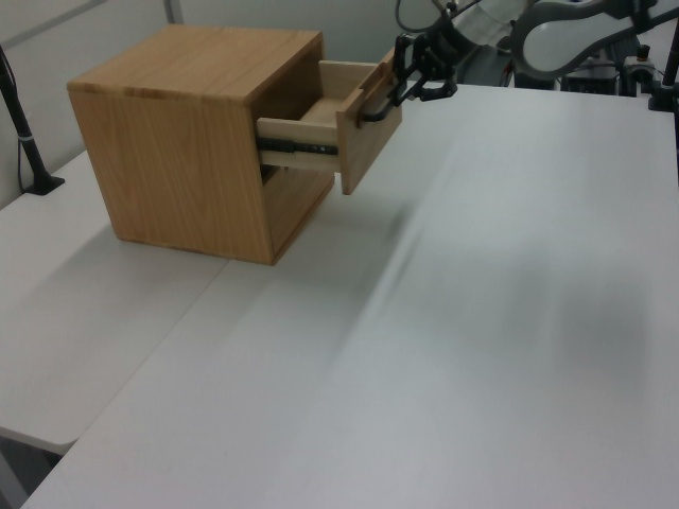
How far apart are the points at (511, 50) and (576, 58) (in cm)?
8.7
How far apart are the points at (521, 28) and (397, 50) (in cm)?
24.6
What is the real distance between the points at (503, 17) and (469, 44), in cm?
7.2
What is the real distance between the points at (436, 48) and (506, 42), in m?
0.108
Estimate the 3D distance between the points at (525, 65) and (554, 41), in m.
0.049
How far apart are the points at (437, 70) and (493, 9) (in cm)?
14.4
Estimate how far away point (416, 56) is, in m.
1.047
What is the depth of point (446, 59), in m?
1.004
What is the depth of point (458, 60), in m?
1.009
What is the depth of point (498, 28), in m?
0.952
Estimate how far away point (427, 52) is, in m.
1.035
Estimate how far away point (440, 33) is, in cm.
98.6
